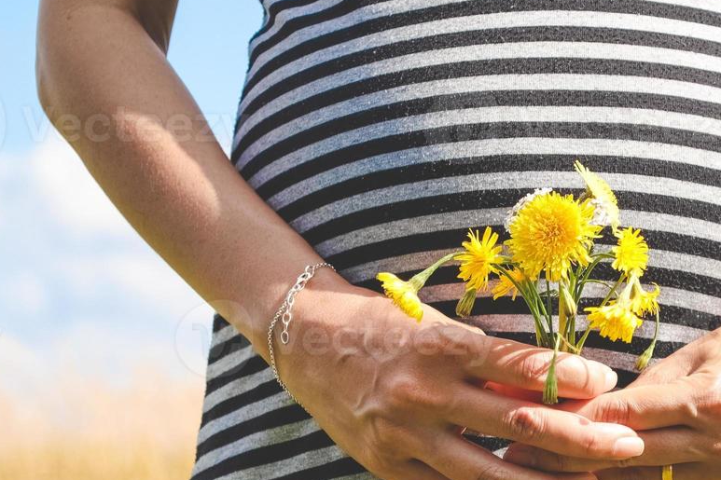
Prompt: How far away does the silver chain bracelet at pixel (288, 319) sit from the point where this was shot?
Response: 677 mm

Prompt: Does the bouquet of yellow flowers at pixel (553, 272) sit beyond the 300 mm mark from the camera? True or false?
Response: true

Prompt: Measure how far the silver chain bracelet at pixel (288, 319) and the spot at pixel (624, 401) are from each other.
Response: 155 mm

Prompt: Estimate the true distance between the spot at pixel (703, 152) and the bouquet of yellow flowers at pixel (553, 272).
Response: 111 mm

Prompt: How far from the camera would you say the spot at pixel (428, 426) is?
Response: 646 mm

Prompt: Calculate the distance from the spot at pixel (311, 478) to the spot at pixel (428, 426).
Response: 101 mm

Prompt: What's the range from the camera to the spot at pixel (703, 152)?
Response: 711 mm

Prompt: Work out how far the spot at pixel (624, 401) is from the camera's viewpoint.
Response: 633 mm

